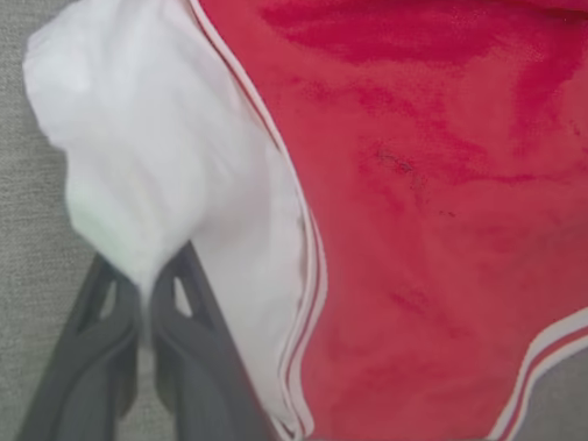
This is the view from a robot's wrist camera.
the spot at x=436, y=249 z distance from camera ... 21.4cm
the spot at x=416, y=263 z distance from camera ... 21.0cm
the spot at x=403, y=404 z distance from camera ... 20.2cm
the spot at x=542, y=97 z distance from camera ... 26.1cm
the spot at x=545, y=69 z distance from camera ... 26.6cm
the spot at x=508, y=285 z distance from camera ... 23.3cm
